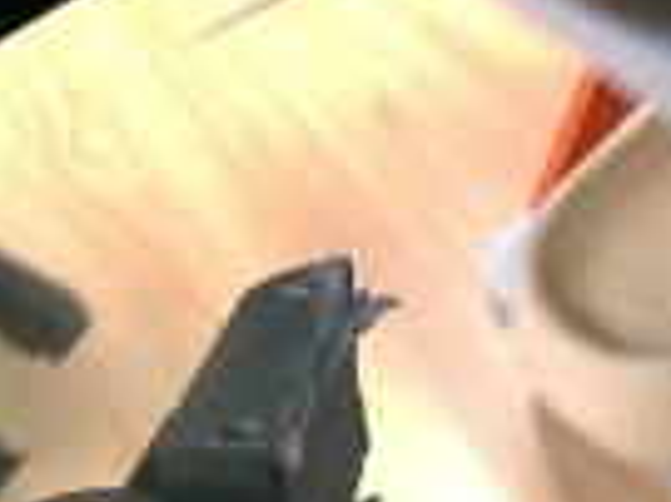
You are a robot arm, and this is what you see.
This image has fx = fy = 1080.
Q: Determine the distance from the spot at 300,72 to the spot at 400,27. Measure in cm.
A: About 4.5 cm, straight-line.
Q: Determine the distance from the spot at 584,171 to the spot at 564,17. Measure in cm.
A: About 11.0 cm, straight-line.
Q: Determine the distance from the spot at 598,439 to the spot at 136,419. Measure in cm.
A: About 15.9 cm, straight-line.
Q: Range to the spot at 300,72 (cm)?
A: Maybe 44.6 cm.
